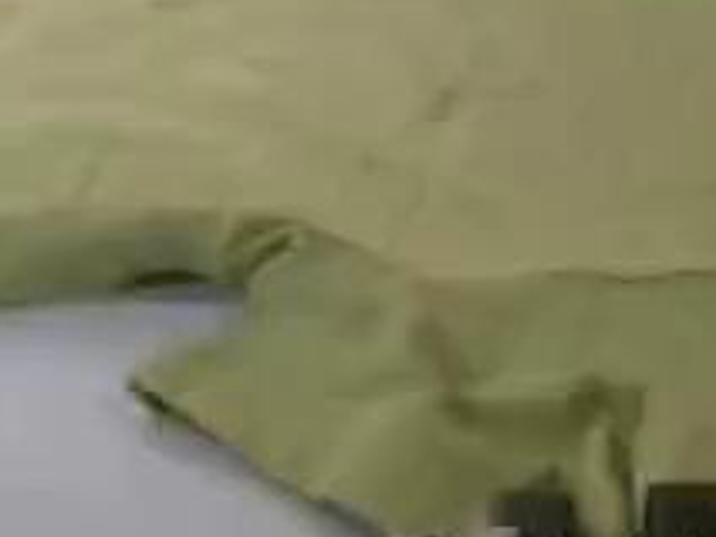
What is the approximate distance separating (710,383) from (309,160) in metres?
0.183

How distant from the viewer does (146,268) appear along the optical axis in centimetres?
33.9

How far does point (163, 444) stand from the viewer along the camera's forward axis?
27.2cm

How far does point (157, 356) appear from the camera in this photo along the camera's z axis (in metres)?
0.304

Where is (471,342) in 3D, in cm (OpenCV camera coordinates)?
(2.9, 1.9, 28.4)

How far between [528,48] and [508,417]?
0.275 m

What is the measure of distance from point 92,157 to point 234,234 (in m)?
0.105

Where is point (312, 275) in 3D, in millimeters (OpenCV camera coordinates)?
(-11, 2, 310)

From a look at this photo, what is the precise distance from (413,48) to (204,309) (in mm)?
214

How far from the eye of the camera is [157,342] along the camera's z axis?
1.025 ft

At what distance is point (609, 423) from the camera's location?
0.786ft

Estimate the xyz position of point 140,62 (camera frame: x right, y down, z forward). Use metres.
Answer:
(-0.091, -0.089, 0.511)

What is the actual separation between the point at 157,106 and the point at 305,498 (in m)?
0.249

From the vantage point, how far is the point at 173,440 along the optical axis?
10.74 inches

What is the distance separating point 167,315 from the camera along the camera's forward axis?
0.325 meters

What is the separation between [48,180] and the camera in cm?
40.1

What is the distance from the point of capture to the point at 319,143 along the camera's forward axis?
0.412 meters
